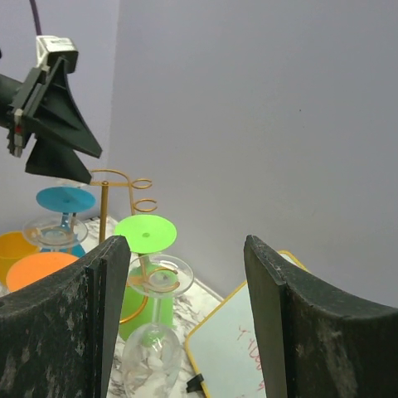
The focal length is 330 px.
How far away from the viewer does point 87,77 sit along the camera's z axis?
2.833 ft

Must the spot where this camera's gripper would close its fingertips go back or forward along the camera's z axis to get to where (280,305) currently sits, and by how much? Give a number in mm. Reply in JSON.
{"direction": "back", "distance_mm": 68}

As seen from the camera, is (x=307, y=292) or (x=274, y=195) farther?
(x=274, y=195)

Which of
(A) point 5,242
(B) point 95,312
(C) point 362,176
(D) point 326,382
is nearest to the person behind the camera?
(D) point 326,382

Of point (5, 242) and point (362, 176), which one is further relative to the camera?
point (5, 242)

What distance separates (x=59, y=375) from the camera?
76mm

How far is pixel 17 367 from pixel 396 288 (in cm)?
64.4

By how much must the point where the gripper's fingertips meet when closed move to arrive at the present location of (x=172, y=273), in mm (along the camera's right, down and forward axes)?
(-21, 57, 189)

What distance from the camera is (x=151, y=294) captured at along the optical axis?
1.026 ft

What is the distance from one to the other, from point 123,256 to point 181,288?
198 mm

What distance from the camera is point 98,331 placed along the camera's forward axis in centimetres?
10.3

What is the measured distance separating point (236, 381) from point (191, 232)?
395 mm

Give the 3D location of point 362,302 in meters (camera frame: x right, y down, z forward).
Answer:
(0.037, 0.023, 0.072)

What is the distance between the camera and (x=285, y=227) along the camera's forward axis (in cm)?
67.4

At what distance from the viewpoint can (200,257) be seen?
86.1cm

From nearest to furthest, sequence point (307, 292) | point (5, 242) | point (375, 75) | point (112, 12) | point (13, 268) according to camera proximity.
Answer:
point (307, 292) → point (13, 268) → point (375, 75) → point (5, 242) → point (112, 12)

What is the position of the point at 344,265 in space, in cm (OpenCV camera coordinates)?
(27.5, 12.5, 61.2)

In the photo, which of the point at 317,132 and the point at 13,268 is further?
the point at 317,132

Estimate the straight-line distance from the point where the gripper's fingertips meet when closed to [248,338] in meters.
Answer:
0.493

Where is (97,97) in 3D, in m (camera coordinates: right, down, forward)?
(-0.286, -0.286, 0.913)

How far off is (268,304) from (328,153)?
540 mm

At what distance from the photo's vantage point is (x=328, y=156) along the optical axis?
1.909ft

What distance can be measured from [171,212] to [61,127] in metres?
0.564

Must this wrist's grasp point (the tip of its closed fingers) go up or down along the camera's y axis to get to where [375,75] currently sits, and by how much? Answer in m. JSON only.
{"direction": "up", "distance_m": 0.214}

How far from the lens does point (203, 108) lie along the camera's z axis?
740 millimetres

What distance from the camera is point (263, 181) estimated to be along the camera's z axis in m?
0.683

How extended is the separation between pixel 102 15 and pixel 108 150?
1.224ft
